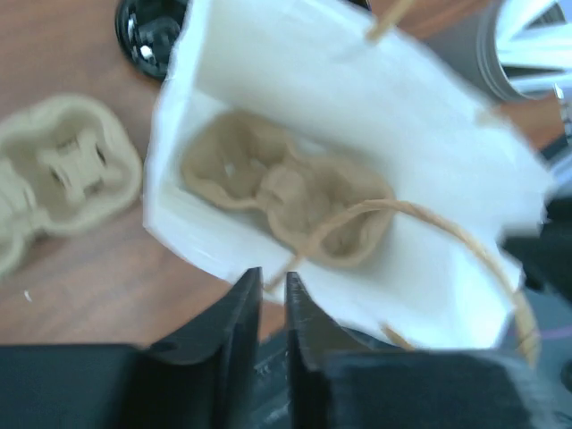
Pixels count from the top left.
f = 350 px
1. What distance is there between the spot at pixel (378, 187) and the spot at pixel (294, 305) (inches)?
roughly 9.4 in
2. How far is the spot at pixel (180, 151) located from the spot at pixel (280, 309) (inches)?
roughly 9.2 in
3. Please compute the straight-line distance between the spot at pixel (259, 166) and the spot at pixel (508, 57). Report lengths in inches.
roughly 11.9 in
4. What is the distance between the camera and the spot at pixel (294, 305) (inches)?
roughly 3.9 in
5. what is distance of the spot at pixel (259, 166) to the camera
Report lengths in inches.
roughly 14.3 in
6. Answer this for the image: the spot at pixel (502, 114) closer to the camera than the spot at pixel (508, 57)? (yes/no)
no
